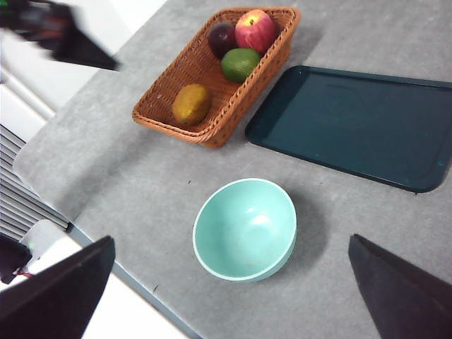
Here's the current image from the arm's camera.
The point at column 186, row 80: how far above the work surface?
It's 3.0 cm up.
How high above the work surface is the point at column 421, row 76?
Its height is 0.0 cm.
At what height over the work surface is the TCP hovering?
The tips are 24.7 cm up.
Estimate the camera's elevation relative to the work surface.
It's 35.7 cm up.
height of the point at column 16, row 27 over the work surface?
Its height is 26.4 cm.
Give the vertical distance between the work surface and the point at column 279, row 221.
Its height is 1.5 cm.
